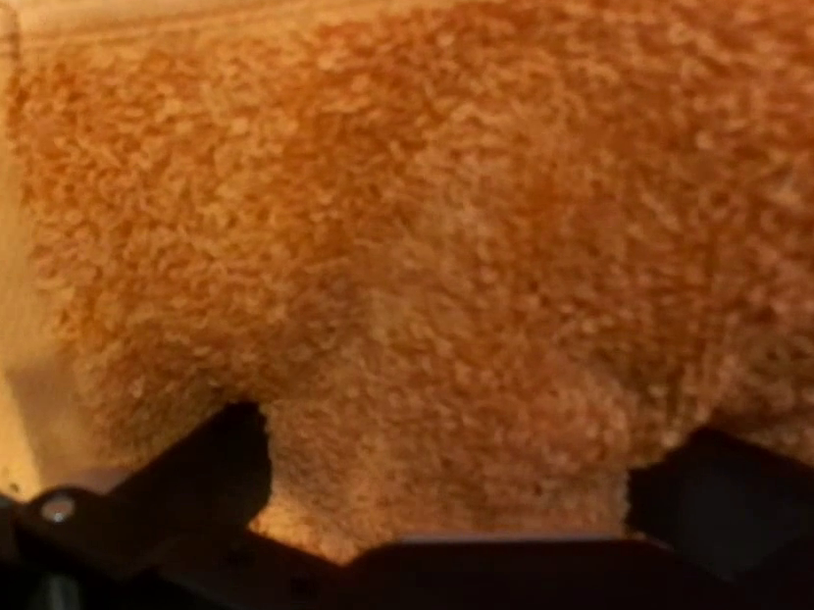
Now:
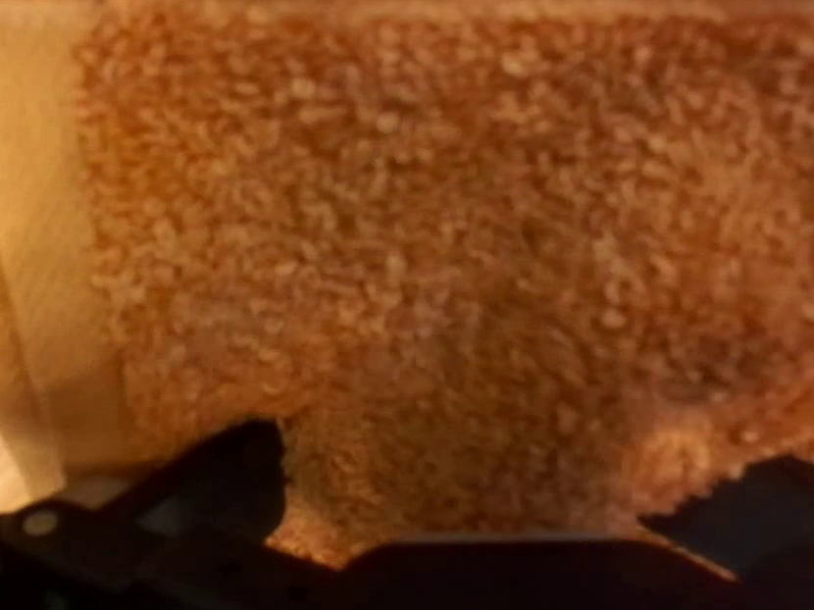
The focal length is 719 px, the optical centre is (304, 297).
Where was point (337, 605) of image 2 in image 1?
on the gripper
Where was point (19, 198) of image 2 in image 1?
moved
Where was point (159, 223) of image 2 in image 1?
moved
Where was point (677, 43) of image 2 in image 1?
moved
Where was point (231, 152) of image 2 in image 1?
moved
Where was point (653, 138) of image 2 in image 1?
moved
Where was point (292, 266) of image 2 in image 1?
moved
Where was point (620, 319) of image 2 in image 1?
moved
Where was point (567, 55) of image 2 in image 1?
moved
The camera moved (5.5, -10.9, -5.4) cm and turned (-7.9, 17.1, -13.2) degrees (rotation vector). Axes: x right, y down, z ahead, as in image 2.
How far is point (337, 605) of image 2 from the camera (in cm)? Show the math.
Match in image 1: it moves with the camera, so can't triangulate
Depth by eye ~ 7.7 cm
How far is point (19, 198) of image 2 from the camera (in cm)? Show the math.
Match in image 1: it moved, so can't triangulate
Depth by eye ~ 10.3 cm
